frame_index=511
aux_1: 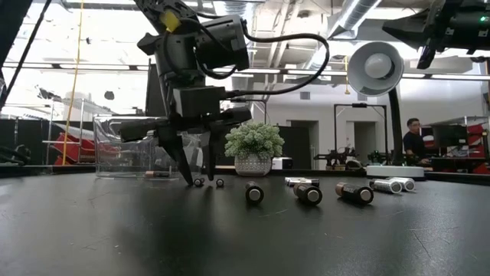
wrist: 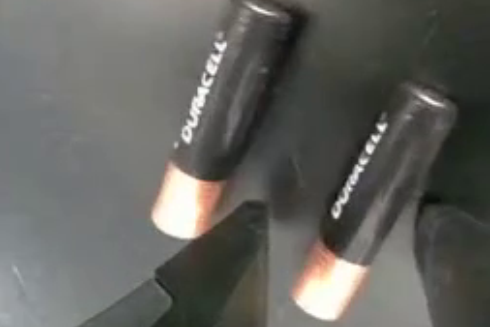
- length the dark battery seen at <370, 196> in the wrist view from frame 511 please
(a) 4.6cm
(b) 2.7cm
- a
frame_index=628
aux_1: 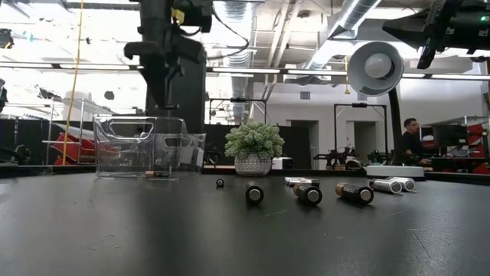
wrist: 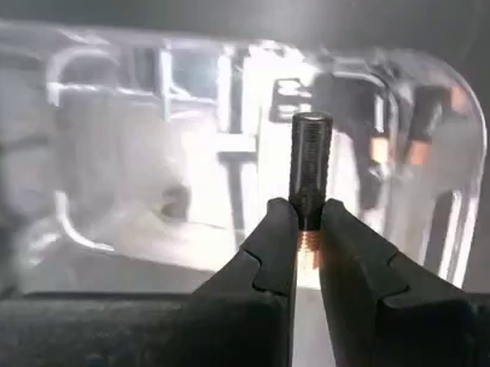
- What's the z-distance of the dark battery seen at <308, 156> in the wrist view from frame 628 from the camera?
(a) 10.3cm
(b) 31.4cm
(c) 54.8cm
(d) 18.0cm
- a
